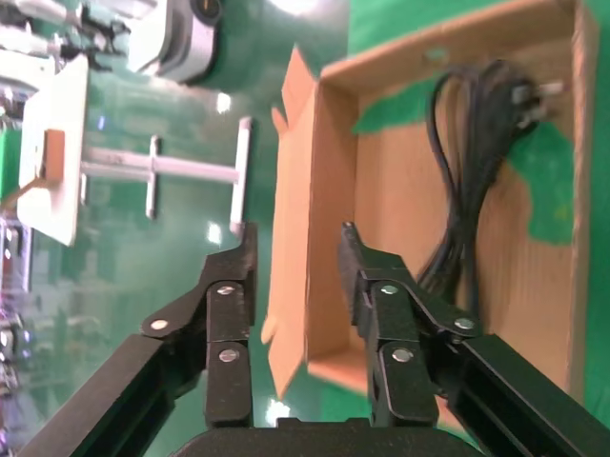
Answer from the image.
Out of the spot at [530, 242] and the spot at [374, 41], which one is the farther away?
The spot at [374, 41]

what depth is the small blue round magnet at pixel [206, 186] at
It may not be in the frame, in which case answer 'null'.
null

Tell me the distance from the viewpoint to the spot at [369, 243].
377 millimeters

